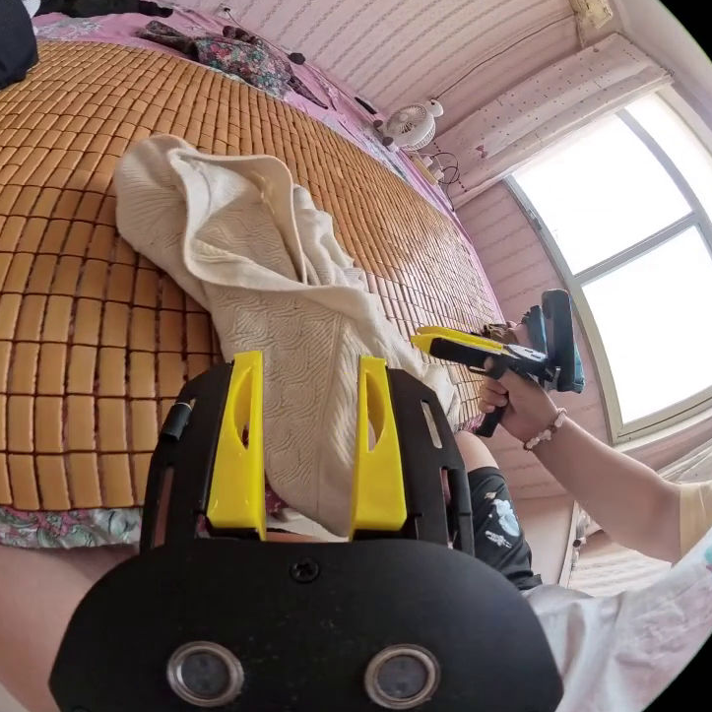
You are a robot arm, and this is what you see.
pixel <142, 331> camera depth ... 18.2 centimeters
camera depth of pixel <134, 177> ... 15.6 centimeters
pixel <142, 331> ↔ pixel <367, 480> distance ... 21.6 centimeters
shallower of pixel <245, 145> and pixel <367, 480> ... pixel <367, 480>
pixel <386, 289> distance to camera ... 48.6 centimeters
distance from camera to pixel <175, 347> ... 20.1 centimeters
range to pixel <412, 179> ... 103.9 centimeters
